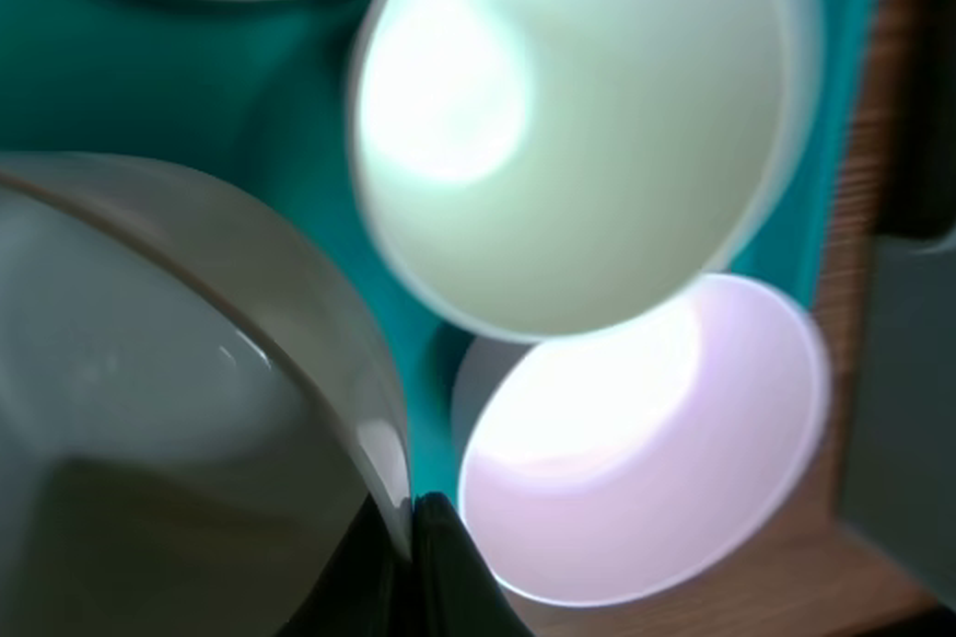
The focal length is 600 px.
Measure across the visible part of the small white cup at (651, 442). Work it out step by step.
Actual span ≈ 12.1 cm
Opposite edges: (459, 496), (828, 394)
Span in pixels = sqrt((828 - 459)^2 + (496 - 394)^2) = 383 px
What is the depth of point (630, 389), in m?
0.224
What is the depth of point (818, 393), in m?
0.185
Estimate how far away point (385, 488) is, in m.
0.077
